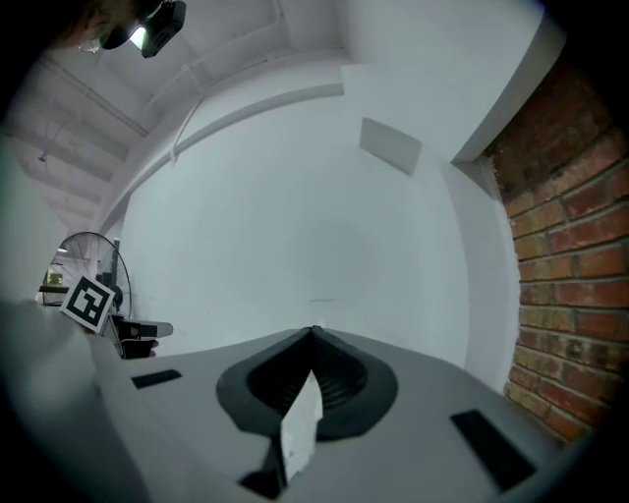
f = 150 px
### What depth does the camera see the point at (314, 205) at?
49.2 centimeters

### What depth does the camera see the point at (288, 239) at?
49.1 centimeters

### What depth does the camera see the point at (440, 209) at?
40.2 centimeters

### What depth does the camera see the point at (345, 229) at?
46.2 centimeters

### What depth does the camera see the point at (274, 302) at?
46.9 centimeters

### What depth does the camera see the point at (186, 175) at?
67.6 centimeters

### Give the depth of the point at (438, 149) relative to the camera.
29.3 centimeters

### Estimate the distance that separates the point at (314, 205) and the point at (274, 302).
35.0 centimeters

